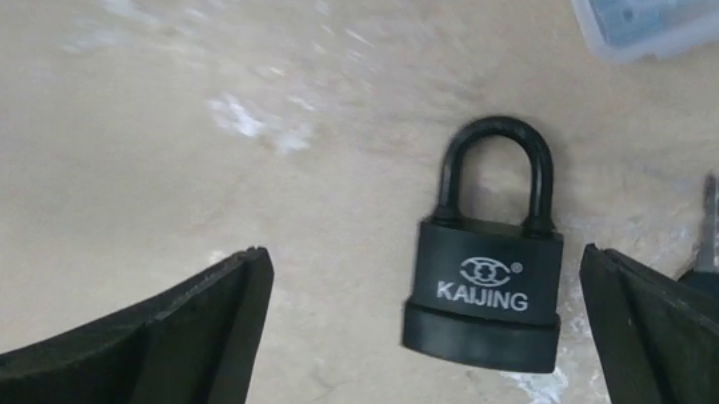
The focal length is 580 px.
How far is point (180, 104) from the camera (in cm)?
24.5
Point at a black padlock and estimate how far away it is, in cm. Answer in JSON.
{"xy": [480, 307], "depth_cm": 20.5}
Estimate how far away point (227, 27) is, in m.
0.24
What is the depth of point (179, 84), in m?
0.24
